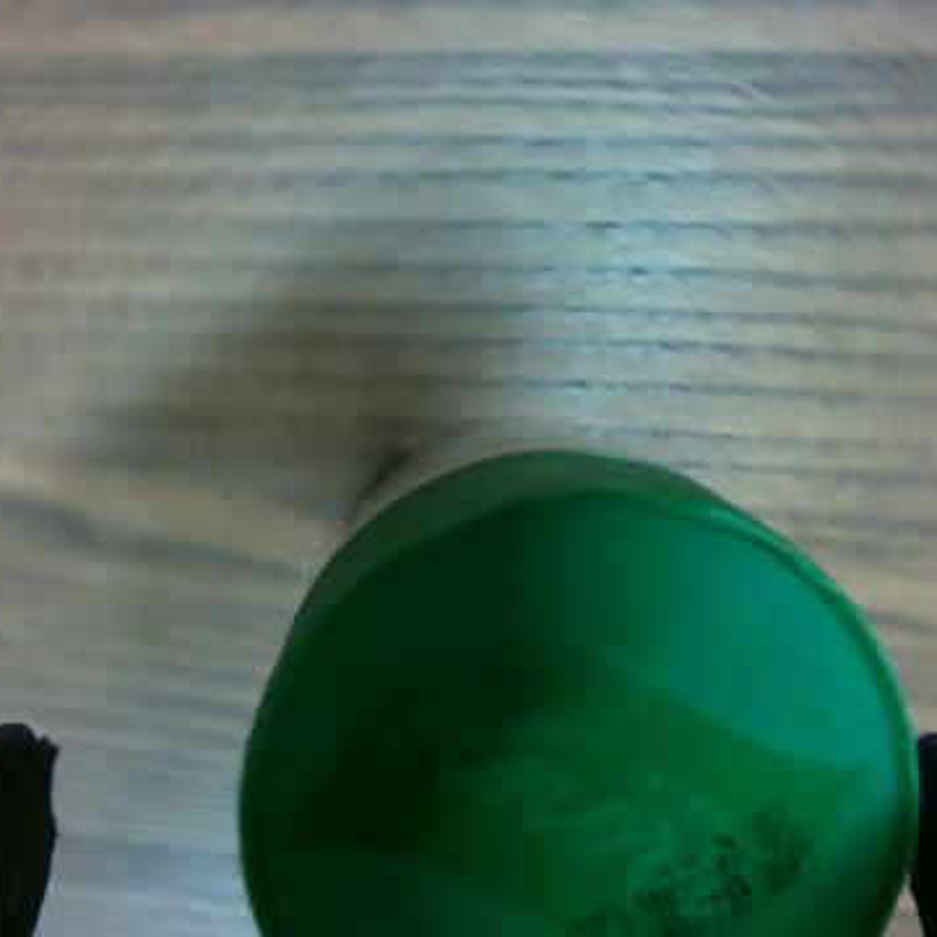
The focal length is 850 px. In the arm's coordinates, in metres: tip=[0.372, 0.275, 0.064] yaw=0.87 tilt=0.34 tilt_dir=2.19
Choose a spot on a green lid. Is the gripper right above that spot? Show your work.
Green lid: at (581, 745)
Where the gripper would land: (493, 775)
Error right in the picture ≈ 0.006 m
Error up in the picture ≈ 0.015 m
Picture right, in the arm's axes = (cos(yaw), sin(yaw)) = (cos(0.87), sin(0.87)) = (0.645, 0.764)
Picture up, in the arm's axes = (-sin(yaw), cos(yaw)) = (-0.764, 0.645)
Move = error right × picture right + error up × picture up = 0.006 × (0.645, 0.764) + 0.015 × (-0.764, 0.645) = (-0.008, 0.014) m
Target = tip + move = (0.372, 0.275) + (-0.008, 0.014) = (0.364, 0.289) m
Distance to move = √((-0.008)² + 0.014²) = 0.016 m
Lined up (within 0.02 m)? 0.016 < 0.02, so yes
